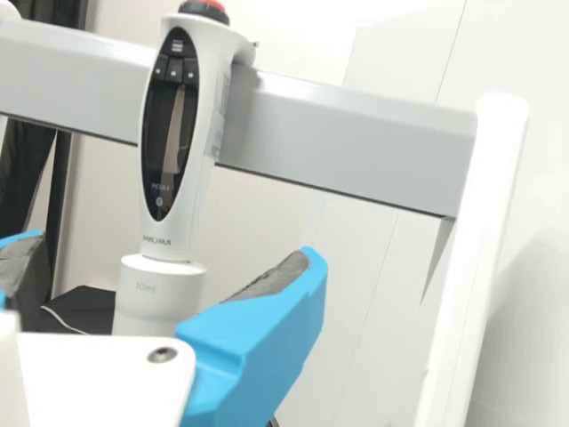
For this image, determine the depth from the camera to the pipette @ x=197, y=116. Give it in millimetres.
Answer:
157 millimetres.
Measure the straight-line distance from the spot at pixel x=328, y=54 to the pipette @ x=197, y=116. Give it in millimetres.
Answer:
675 millimetres.
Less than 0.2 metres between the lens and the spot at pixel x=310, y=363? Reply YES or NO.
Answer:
NO.
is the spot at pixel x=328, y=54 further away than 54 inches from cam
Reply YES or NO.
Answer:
NO.
